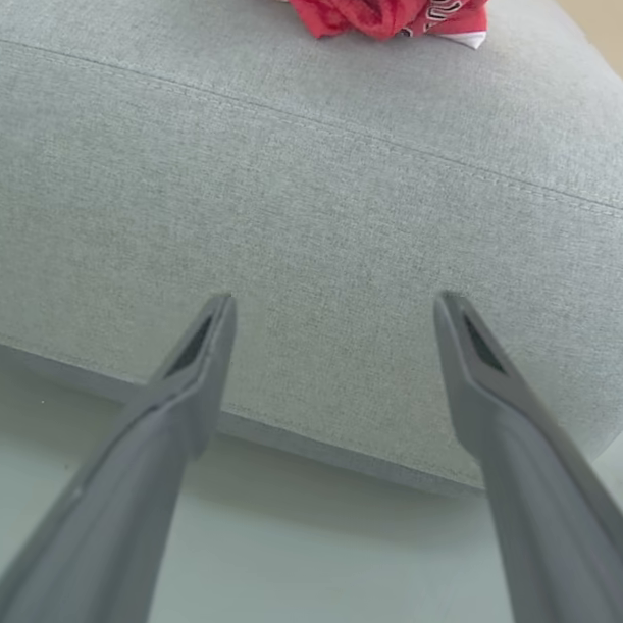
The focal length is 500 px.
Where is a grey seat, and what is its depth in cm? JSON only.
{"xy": [146, 153], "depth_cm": 26.3}
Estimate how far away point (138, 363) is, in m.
0.33
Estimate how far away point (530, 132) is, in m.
0.27
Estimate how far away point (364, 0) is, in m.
0.28
